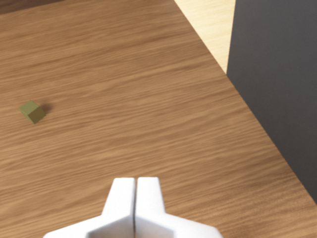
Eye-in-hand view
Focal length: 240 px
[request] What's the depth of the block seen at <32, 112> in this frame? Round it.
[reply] 41 centimetres
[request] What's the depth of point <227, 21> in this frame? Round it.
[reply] 221 centimetres
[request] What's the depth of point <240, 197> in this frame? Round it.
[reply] 31 centimetres
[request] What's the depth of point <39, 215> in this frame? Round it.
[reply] 32 centimetres
